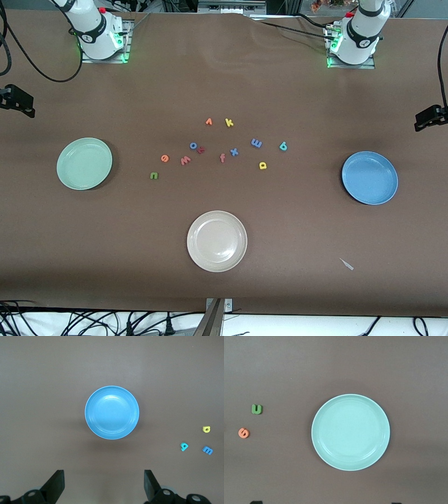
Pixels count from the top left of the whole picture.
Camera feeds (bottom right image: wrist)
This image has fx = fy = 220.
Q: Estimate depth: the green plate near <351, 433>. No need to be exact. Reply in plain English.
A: I'd estimate 569 mm.
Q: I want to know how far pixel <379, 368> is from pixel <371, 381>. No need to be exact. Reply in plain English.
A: Around 37 mm.
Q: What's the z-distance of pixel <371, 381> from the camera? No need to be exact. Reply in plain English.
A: Looks like 553 mm.
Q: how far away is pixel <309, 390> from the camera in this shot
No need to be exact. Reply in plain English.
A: Maybe 563 mm.
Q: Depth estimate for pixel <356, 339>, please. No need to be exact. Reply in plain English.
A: About 539 mm from the camera.
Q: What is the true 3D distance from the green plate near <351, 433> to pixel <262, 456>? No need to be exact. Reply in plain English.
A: My estimate is 251 mm.
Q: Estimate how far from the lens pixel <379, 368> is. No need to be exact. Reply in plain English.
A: It's roughly 547 mm from the lens.
